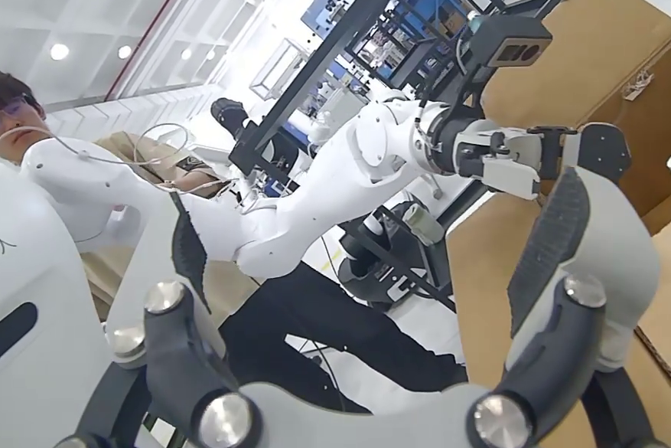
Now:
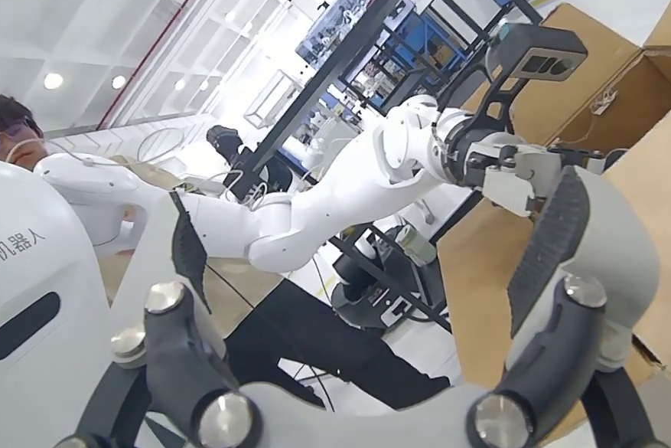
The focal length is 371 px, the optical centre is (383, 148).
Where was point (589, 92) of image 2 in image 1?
[622, 73]
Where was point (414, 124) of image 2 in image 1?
moved
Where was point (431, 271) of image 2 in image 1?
[438, 251]
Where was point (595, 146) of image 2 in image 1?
[623, 135]
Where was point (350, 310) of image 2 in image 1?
[356, 285]
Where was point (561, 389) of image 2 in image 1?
on the gripper
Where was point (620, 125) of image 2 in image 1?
[653, 112]
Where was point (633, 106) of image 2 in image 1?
[668, 92]
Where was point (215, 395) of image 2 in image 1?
on the gripper
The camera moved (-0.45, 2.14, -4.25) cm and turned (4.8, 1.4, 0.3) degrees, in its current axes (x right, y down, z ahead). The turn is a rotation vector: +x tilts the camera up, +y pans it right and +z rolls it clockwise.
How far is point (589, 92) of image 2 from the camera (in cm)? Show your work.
In image 1: (622, 73)
Lens distortion: too large to triangulate
Depth by eye ≈ 46.6 cm
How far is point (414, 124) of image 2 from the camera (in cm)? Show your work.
In image 1: it moved, so can't triangulate
Depth by eye ≈ 41.6 cm
